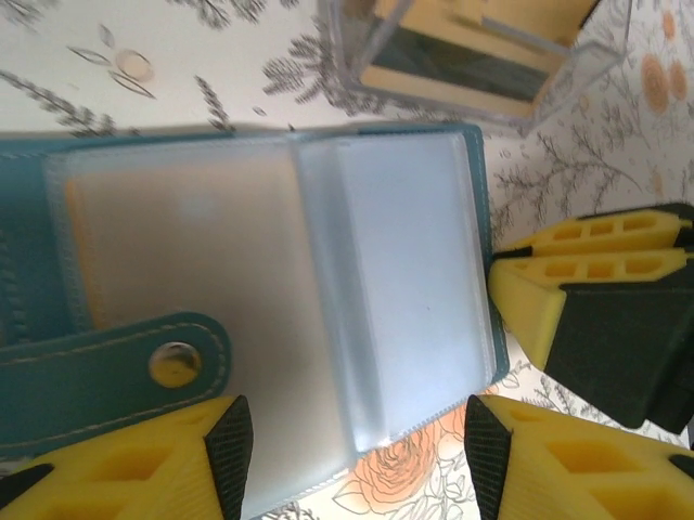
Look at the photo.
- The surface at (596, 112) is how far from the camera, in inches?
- 9.2in
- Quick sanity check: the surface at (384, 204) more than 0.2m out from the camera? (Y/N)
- N
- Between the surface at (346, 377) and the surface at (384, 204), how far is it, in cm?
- 5.4cm
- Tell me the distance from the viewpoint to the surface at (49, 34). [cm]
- 9.7cm
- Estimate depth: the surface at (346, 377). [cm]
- 12.4cm
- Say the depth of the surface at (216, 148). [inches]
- 4.3in
